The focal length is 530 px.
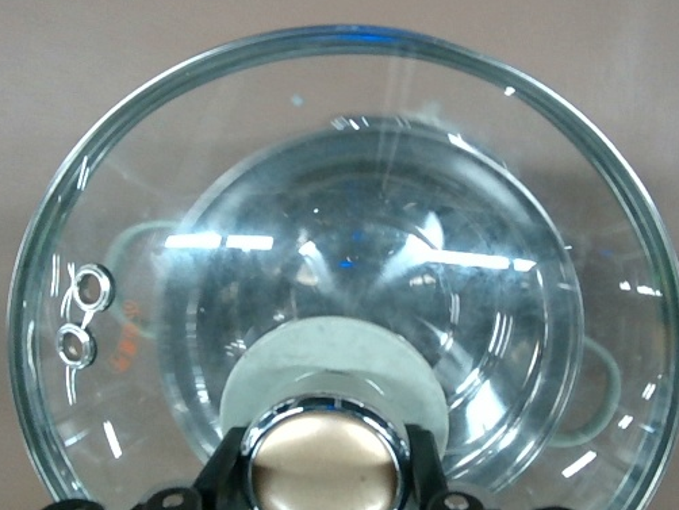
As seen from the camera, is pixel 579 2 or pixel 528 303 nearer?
pixel 528 303

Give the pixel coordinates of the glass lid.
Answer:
(346, 273)

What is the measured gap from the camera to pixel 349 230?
248 millimetres

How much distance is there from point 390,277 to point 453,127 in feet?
0.393

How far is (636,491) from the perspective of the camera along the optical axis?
0.188 meters

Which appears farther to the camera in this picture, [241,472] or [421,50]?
[421,50]

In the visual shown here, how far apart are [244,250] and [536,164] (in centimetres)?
19.0

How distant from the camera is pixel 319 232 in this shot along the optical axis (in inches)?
9.50

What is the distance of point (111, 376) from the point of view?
0.217 m

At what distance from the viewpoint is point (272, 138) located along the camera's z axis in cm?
31.9

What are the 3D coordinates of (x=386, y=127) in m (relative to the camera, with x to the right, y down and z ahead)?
(0.020, -0.054, 0.227)

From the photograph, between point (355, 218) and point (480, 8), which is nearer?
point (355, 218)

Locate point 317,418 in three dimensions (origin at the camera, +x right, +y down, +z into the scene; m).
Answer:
(-0.006, 0.041, 0.131)

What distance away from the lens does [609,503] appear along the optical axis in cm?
19.1

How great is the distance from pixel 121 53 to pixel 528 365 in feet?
1.185

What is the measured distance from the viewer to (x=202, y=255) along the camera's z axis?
0.226 metres

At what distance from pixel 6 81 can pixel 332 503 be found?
0.419 meters

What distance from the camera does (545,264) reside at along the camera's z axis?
224mm
